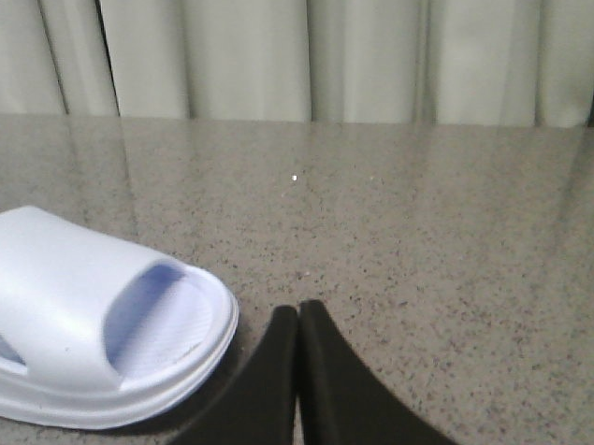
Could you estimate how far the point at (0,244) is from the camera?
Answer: 20.8 centimeters.
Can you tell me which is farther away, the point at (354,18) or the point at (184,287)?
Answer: The point at (354,18).
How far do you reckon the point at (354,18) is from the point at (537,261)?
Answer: 38.6 centimeters.
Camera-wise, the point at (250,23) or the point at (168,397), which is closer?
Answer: The point at (168,397).
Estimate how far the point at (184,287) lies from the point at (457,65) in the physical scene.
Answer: 47.9 centimeters.
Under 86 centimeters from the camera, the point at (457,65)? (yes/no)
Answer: Yes.
